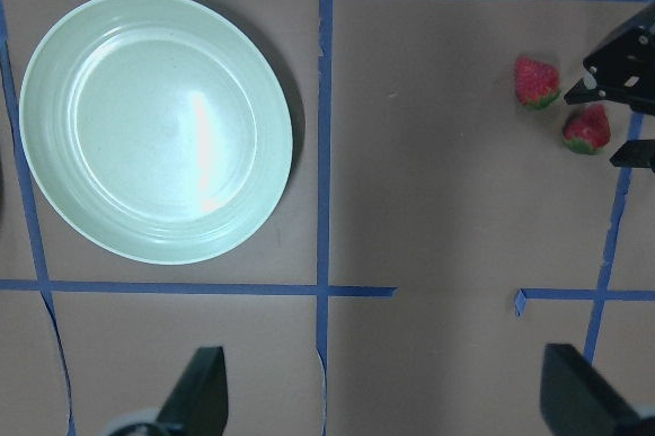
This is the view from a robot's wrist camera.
If this photo were printed on thin paper and viewed from the back against a light, which side would the pale green plate at (157, 124) be on, right or left? Right.
In the camera view, is neither 'the gripper is right of the strawberry at (534, 77)' nor 'the strawberry at (534, 77) is left of the gripper' false? No.
